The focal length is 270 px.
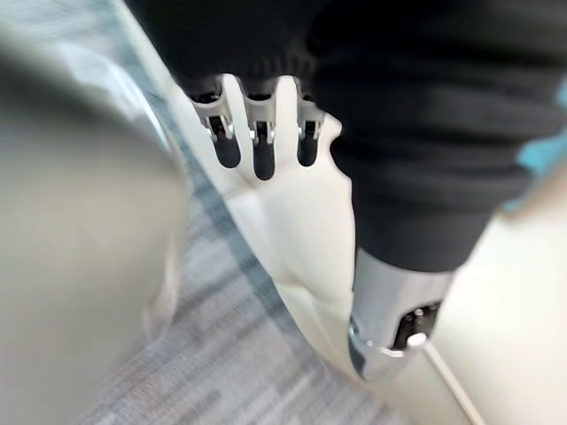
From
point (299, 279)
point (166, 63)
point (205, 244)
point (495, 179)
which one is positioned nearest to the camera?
point (495, 179)

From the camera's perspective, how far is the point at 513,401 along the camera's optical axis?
0.801ft

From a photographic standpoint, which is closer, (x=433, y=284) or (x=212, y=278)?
(x=433, y=284)

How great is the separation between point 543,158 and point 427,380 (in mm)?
268

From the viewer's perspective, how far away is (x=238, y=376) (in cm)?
61.9

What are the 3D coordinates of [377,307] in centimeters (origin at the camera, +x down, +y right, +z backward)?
(2.4, 2.3, -7.2)

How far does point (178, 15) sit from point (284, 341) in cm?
71.0

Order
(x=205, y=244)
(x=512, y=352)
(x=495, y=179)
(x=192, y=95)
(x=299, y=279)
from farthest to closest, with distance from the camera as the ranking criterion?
(x=205, y=244), (x=299, y=279), (x=512, y=352), (x=192, y=95), (x=495, y=179)

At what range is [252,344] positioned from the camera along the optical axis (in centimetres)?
63.8

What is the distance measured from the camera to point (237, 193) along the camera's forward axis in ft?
1.536

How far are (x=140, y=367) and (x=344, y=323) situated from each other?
1.406 feet

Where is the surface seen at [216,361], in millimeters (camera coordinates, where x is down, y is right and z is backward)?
(321, -171, -599)

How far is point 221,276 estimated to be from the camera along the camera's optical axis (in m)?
0.617

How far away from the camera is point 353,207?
0.228 ft

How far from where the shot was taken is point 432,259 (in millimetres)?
60

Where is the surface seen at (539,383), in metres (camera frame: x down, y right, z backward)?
(0.151, 0.225, -0.241)

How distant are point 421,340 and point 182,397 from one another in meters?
0.654

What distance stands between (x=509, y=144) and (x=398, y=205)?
0.85 inches

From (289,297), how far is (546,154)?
0.449m

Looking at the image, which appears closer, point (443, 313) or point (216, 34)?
point (216, 34)

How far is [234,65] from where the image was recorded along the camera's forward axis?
0.070 m

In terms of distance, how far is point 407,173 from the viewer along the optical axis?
5.3 cm

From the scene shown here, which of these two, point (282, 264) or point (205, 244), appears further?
point (205, 244)
